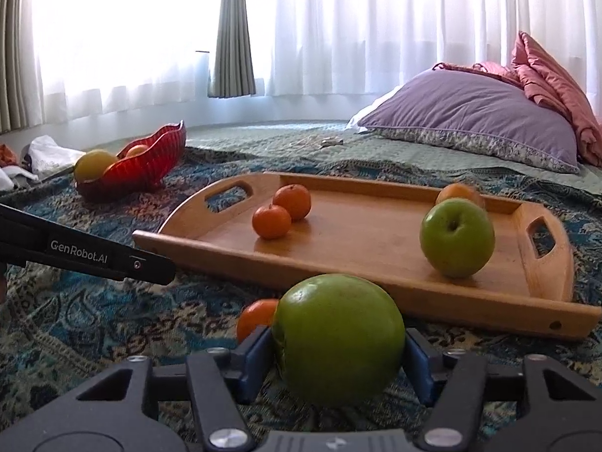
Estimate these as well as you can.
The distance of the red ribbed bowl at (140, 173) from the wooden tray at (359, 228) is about 0.346 meters.
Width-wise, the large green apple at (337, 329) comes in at 0.044 meters.
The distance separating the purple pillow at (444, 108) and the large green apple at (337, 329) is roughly 0.997 meters.
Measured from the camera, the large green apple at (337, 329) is 0.115 meters away.
